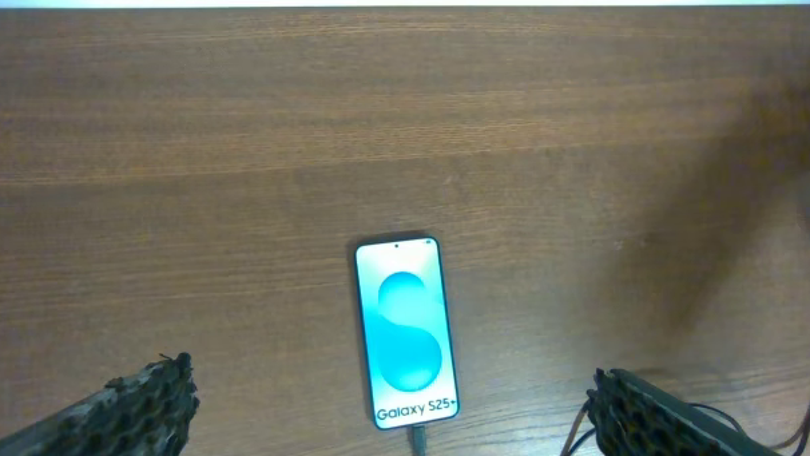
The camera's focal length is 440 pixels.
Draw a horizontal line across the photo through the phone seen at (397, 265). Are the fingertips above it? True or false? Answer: false
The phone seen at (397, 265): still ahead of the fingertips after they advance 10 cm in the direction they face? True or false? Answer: true
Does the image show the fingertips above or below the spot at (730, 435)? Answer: above
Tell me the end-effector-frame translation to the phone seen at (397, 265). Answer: 0.2 cm left, 11.8 cm down, 25.7 cm forward
